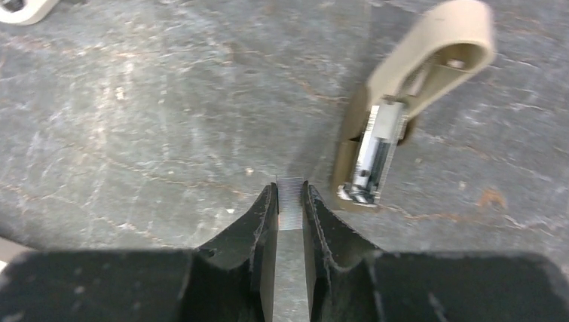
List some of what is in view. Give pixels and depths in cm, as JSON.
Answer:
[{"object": "stapler", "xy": [398, 117], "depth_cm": 14.7}]

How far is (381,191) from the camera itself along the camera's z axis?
0.18 metres

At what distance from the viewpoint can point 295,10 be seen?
154 mm

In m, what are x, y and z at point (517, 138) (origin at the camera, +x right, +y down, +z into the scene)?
(0.133, -0.013, 0.181)

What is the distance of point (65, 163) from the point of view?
0.534ft

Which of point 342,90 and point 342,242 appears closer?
point 342,242

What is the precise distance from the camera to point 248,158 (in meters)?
0.17

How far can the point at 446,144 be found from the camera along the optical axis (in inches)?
7.00

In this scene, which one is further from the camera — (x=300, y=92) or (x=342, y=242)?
(x=300, y=92)

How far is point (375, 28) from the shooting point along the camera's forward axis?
159 mm

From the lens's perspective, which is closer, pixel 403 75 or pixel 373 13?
pixel 403 75

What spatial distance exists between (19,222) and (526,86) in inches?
10.90

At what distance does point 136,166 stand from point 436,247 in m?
0.18

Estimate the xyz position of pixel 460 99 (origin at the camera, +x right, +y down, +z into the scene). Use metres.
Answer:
(0.095, -0.033, 0.172)

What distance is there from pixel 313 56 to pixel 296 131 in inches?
1.50

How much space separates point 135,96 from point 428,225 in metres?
0.17

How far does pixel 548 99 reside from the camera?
0.18 metres

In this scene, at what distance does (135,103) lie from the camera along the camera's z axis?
15.8 cm
